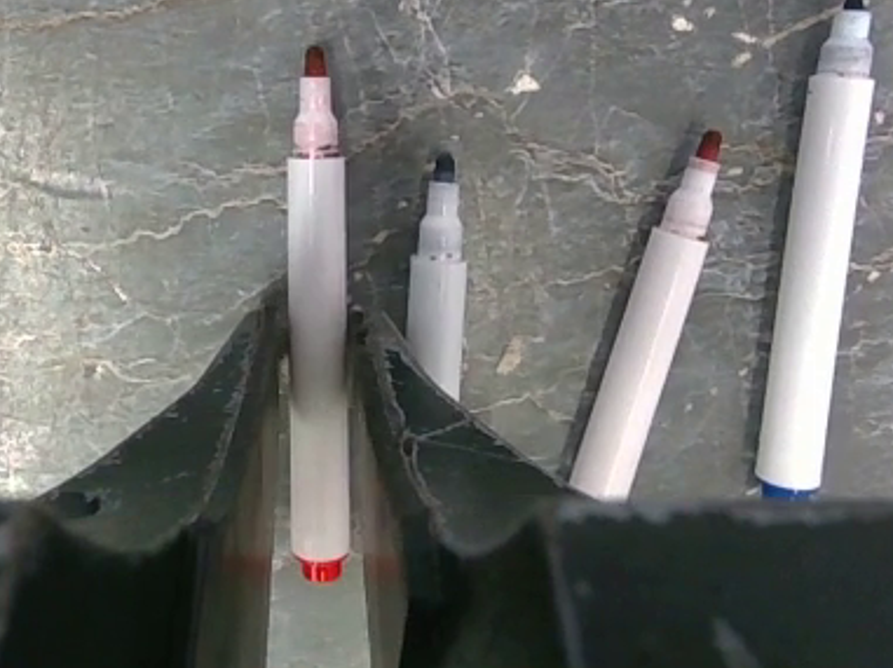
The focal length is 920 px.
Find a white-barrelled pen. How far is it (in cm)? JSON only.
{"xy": [315, 169], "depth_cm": 13.8}
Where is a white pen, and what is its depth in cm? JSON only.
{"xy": [835, 123], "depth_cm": 14.0}
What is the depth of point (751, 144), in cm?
14.8
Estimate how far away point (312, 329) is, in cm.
14.4
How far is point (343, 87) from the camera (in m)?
0.146
